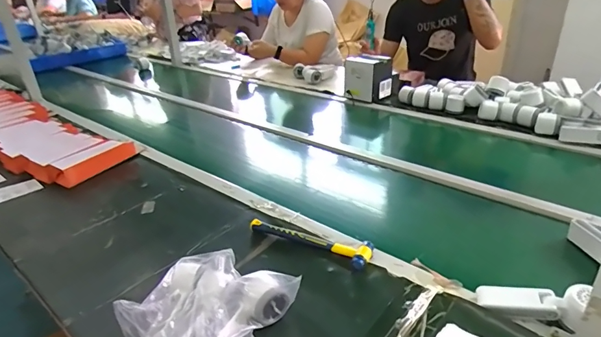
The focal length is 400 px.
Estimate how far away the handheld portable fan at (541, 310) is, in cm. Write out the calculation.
Edges: (476, 297), (590, 297)
True size across the line of sight ≈ 16.3 cm
Size in pixels = 590 − 476 = 114 px
Depth = focal length × true size ÷ size in pixels = 400 × 16.3 ÷ 114 = 57.2 cm
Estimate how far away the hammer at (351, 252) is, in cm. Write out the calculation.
Edges: (251, 228), (373, 254)
True size across the line of sight ≈ 23.6 cm
Size in pixels = √((373 − 251)² + (254 − 228)²) = 125 px
Depth = focal length × true size ÷ size in pixels = 400 × 23.6 ÷ 125 = 75.5 cm
